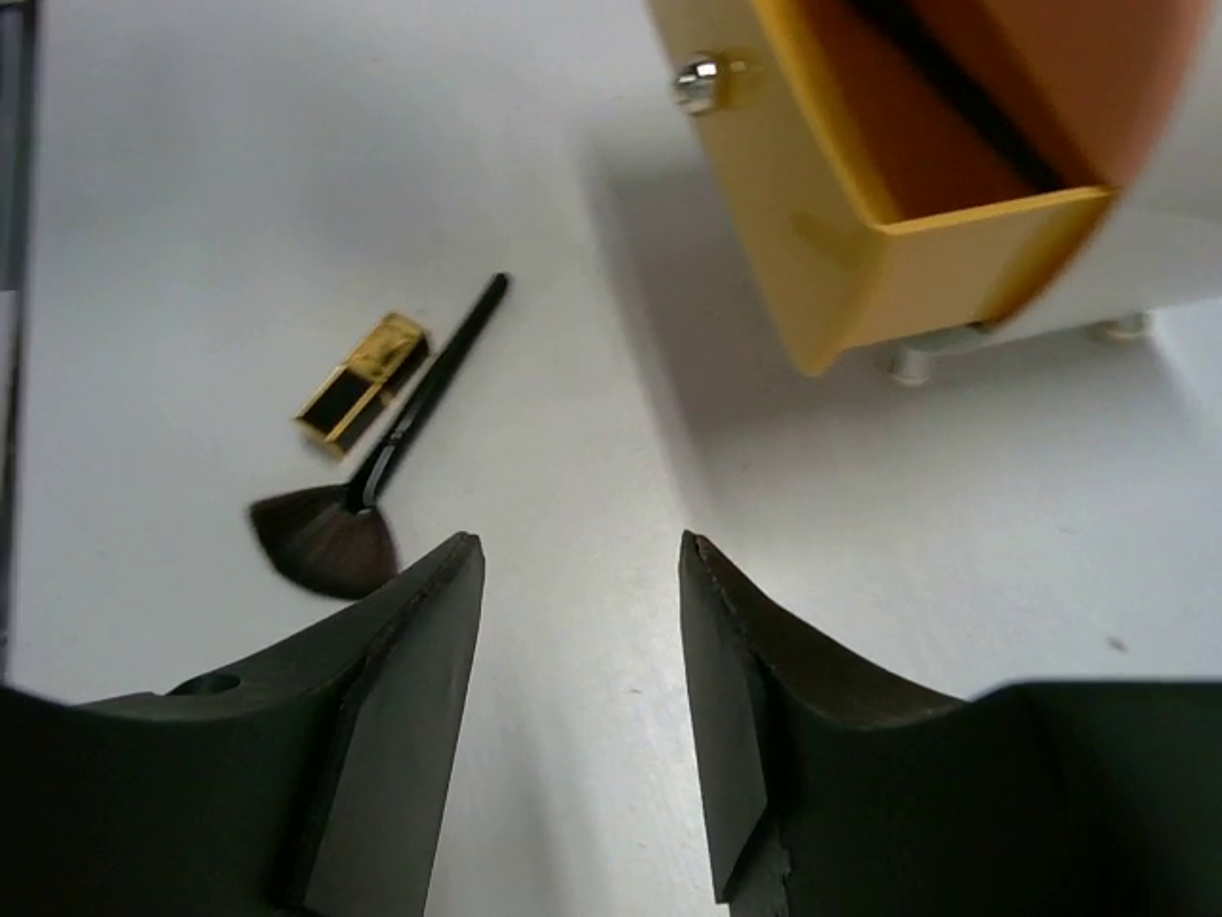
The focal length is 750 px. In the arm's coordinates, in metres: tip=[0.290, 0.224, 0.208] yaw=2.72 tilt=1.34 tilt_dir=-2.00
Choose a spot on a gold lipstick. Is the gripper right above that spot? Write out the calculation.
Gold lipstick: pixel (363, 379)
Spot straight below the gripper: (574, 701)
Error right in the image ≈ -0.107 m
Error up in the image ≈ 0.145 m
Image right, in the arm's axes = (cos(yaw), sin(yaw)) = (cos(2.72), sin(2.72)) = (-0.912, 0.409)
Image up, in the arm's axes = (-sin(yaw), cos(yaw)) = (-0.409, -0.912)
Move = error right * image right + error up * image up = -0.107 * (-0.912, 0.409) + 0.145 * (-0.409, -0.912) = (0.038, -0.176) m
Target = tip + move = (0.290, 0.224) + (0.038, -0.176) = (0.328, 0.048) m
Distance to move = sqrt(0.038^2 + (-0.176)^2) = 0.180 m
Lined up (within 0.02 m)? 0.180 >= 0.02, so no
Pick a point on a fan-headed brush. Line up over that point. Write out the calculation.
Fan-headed brush: pixel (392, 449)
Spot straight below the gripper: (574, 701)
Error right in the image ≈ -0.092 m
Error up in the image ≈ 0.114 m
Image right, in the arm's axes = (cos(yaw), sin(yaw)) = (cos(2.72), sin(2.72)) = (-0.912, 0.409)
Image up, in the arm's axes = (-sin(yaw), cos(yaw)) = (-0.409, -0.912)
Move = error right * image right + error up * image up = -0.092 * (-0.912, 0.409) + 0.114 * (-0.409, -0.912) = (0.037, -0.142) m
Target = tip + move = (0.290, 0.224) + (0.037, -0.142) = (0.327, 0.082) m
Distance to move = sqrt(0.037^2 + (-0.142)^2) = 0.147 m
Lined up before moving (within 0.02 m)? 0.147 >= 0.02, so no
